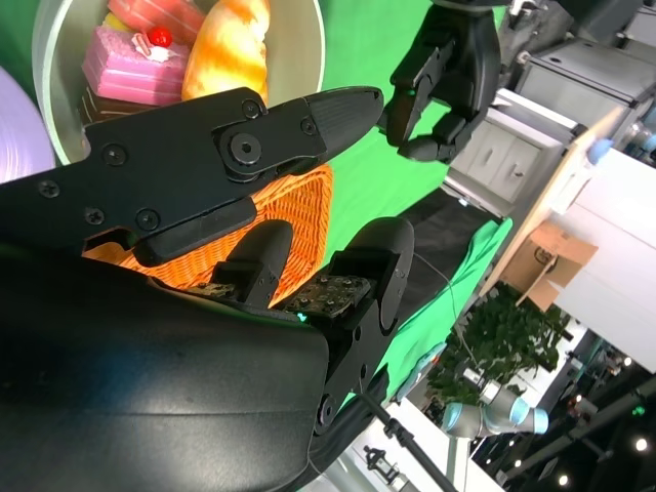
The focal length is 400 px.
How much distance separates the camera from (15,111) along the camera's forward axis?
0.817 feet

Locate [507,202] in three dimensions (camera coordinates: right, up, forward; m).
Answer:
(0.957, 0.233, 2.170)

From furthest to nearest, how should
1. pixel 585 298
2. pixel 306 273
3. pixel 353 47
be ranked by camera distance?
pixel 585 298 → pixel 306 273 → pixel 353 47

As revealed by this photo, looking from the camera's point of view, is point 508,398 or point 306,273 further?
point 508,398

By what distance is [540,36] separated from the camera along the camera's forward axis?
2.149 meters

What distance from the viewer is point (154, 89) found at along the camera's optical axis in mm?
265

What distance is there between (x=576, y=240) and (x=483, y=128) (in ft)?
2.676

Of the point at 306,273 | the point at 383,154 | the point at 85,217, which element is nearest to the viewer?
the point at 85,217

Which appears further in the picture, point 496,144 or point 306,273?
point 496,144

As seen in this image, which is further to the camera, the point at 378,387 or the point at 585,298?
the point at 585,298

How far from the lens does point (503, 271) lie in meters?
2.315

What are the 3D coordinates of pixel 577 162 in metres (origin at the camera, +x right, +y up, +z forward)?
(1.151, 0.389, 1.855)

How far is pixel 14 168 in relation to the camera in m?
0.277

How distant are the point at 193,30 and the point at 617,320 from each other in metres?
2.789

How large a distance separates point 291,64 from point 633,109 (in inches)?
92.88

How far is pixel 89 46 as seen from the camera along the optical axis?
0.242 meters

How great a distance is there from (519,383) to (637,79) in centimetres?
304.7

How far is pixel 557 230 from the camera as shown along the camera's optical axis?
2.226 m

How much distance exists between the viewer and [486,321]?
13.802 feet

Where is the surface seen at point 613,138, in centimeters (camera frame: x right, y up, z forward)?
(149.0, 56.4, 208.9)

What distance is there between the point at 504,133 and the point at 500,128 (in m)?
0.034

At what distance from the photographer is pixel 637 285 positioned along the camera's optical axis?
2.155 m

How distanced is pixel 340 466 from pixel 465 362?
669 mm
